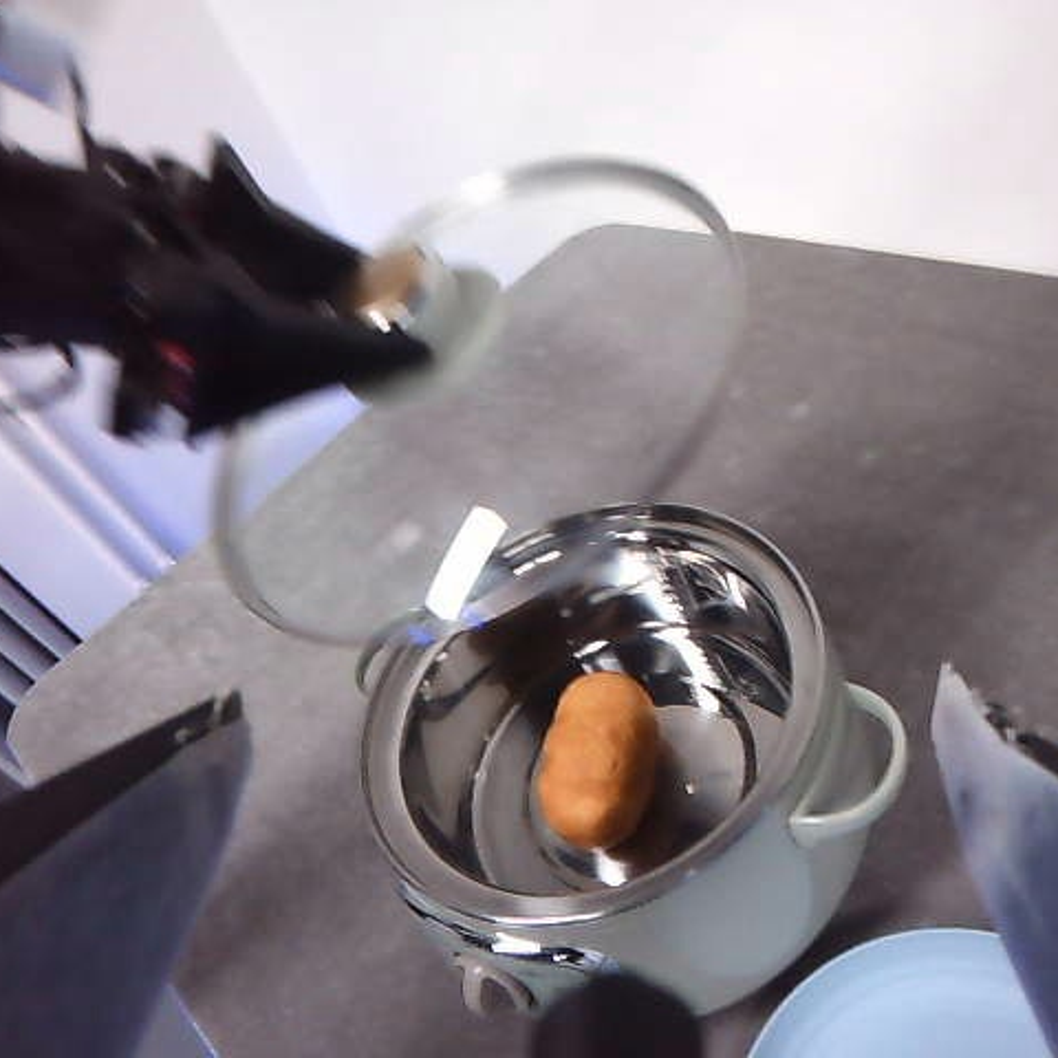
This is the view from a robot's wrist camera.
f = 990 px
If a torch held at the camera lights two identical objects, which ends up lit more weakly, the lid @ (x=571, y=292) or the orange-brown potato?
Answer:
the lid
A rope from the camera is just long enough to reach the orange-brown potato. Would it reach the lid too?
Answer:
no
